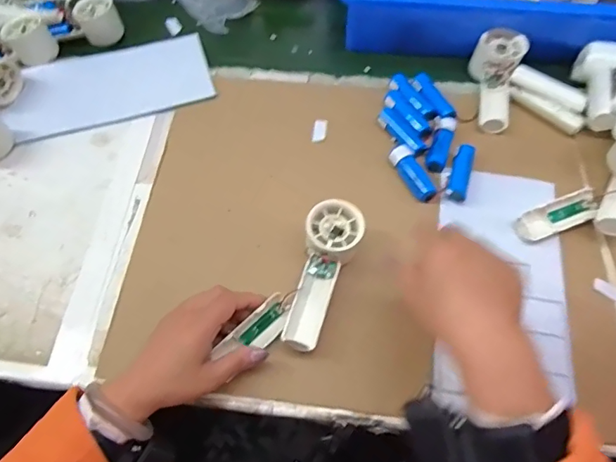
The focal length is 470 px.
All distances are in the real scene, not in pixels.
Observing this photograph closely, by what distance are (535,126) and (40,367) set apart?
0.64m

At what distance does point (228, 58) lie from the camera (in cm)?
69.1

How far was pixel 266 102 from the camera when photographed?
0.63m

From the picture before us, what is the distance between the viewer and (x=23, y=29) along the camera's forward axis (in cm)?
63.1

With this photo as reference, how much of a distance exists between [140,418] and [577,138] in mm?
591

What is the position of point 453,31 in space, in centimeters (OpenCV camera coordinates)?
(19.7, -27.1, 64.9)

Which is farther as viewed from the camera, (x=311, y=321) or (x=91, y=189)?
(x=91, y=189)

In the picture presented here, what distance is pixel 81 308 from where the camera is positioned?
1.601ft

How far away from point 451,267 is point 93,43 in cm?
61.9

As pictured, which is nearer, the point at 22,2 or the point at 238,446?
the point at 22,2

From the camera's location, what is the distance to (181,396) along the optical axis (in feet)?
1.36

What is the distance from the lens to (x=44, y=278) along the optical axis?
505 mm

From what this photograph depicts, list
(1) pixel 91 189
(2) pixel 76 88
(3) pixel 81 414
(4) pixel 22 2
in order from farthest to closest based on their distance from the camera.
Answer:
(4) pixel 22 2 → (2) pixel 76 88 → (1) pixel 91 189 → (3) pixel 81 414

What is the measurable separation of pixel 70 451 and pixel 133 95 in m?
0.44

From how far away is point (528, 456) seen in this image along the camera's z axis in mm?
309

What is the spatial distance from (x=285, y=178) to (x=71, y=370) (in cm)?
31.3

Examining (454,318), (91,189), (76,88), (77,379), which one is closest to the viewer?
(454,318)

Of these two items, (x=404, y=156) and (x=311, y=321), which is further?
(x=404, y=156)

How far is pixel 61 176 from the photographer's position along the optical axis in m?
0.57

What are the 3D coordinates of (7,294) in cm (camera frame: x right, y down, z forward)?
(-32.8, 6.9, 49.6)

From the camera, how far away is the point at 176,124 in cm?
61.0

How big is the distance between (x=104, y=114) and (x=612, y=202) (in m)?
0.62

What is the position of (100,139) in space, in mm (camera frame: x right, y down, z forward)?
(-275, -121, 601)
